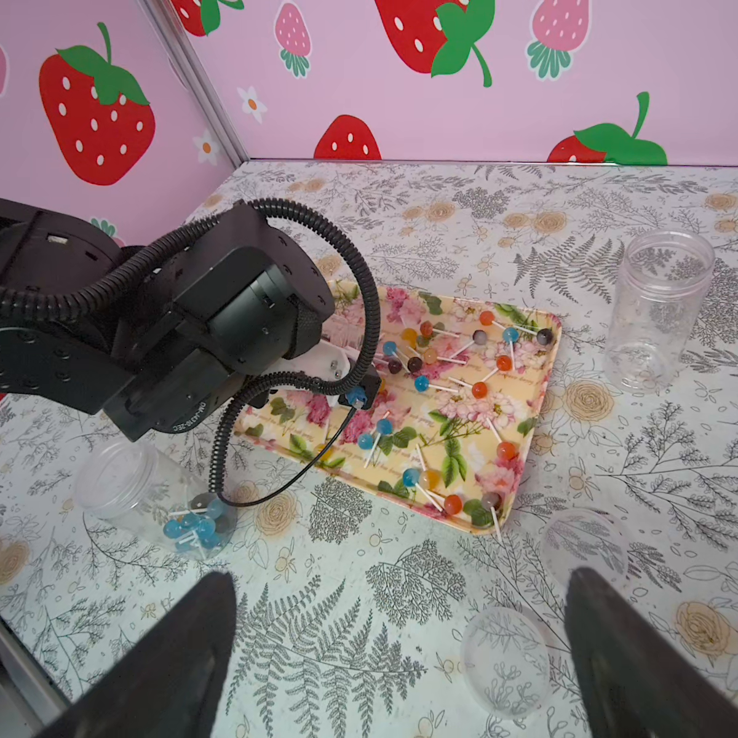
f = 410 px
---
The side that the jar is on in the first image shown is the right.
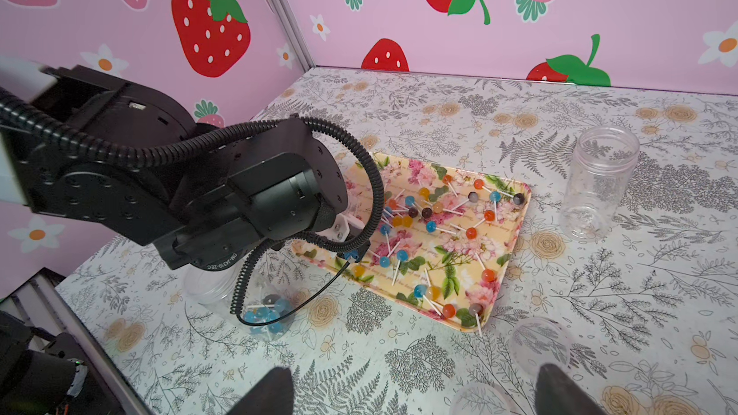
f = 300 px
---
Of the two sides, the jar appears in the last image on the right.
